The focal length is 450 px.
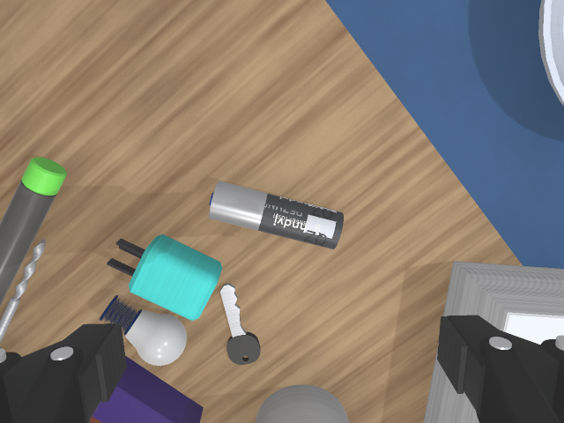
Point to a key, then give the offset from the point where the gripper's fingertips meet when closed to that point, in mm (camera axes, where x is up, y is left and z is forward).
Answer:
(239,336), offset (-40, 26, 149)

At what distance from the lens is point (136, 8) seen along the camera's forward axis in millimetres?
225

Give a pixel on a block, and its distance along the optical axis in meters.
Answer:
(146, 400), 0.256 meters

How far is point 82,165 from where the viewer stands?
0.24 m

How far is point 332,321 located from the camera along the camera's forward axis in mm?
270

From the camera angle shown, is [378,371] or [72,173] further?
[378,371]

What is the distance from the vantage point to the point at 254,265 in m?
0.26

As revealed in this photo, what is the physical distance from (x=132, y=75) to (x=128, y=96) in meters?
0.01

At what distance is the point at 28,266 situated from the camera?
255 mm

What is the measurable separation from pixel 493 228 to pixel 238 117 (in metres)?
0.16

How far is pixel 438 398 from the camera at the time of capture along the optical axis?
0.877 ft

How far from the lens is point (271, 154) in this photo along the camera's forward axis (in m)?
0.24

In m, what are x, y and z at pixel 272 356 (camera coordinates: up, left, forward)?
(-0.090, 0.006, 0.276)

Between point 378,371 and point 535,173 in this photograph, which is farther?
point 378,371

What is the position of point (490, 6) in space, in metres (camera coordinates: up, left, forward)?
(0.104, -0.106, 0.227)

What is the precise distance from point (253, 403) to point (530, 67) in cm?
25.3

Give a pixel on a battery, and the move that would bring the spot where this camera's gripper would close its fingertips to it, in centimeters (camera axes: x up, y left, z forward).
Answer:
(276, 215), offset (3.3, 0.3, 11.3)

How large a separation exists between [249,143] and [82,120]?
0.09 metres

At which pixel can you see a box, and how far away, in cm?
(504,306), 20.5 cm

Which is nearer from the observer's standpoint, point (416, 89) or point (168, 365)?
point (416, 89)

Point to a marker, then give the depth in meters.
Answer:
(26,215), 0.234 meters

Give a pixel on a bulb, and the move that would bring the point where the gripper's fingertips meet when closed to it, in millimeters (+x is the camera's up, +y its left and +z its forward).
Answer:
(149, 332), offset (-32, 73, 126)

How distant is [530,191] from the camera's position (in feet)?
0.82
